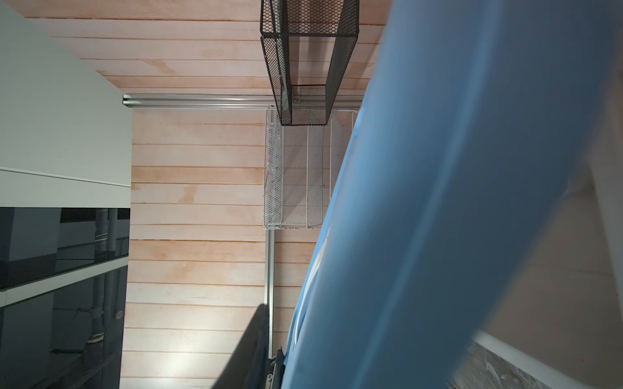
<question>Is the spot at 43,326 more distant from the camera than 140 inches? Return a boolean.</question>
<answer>false</answer>
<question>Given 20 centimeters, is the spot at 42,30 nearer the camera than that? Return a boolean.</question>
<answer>false</answer>
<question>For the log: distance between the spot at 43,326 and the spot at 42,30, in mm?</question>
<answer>2320 millimeters</answer>
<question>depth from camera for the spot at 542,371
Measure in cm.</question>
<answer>13.9 centimeters</answer>
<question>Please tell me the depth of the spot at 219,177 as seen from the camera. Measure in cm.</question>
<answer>76.7 centimeters</answer>
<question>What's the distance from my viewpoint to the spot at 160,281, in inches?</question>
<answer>29.5 inches</answer>
